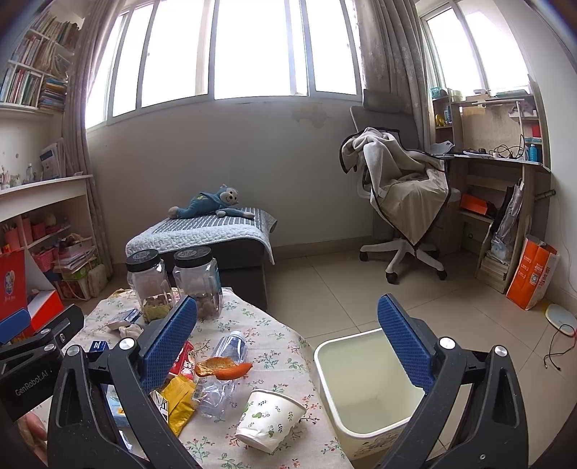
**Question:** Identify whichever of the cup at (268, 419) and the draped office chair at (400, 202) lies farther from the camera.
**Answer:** draped office chair

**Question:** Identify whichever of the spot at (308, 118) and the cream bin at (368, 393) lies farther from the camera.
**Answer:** spot at (308, 118)

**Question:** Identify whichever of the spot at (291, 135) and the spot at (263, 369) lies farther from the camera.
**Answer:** spot at (291, 135)

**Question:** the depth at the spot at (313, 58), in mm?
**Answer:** 1152

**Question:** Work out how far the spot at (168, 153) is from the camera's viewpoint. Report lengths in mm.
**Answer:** 1143

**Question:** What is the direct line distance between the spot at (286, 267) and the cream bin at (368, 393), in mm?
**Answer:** 946

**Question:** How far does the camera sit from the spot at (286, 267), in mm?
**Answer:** 1340

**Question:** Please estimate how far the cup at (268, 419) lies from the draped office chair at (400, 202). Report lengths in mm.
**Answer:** 926

